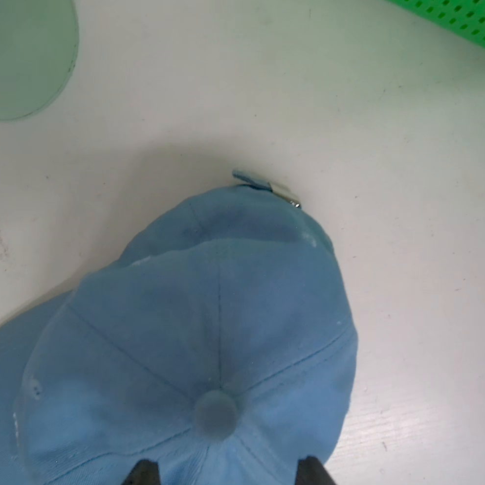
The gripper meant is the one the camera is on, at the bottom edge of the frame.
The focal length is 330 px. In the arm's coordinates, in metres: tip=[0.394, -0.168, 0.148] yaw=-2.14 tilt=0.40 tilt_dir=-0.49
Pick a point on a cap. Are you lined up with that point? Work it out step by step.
Cap: pixel (187, 365)
Where the gripper would land: (231, 439)
Offset right in the picture ≈ -0.015 m
Offset up in the picture ≈ 0.023 m
Picture right, in the arm's axes = (cos(yaw), sin(yaw)) = (cos(-2.14), sin(-2.14)) = (-0.539, -0.842)
Picture up, in the arm's axes = (-sin(yaw), cos(yaw)) = (0.842, -0.539)
Move = offset right × picture right + offset up × picture up = -0.015 × (-0.539, -0.842) + 0.023 × (0.842, -0.539) = (0.027, 0.000) m
New position = tip + move = (0.394, -0.168) + (0.027, 0.000) = (0.421, -0.168) m
Distance to move = √(0.027² + 0.000²) = 0.027 m
Lined up (within 0.02 m)? 0.027 ≥ 0.02, so no
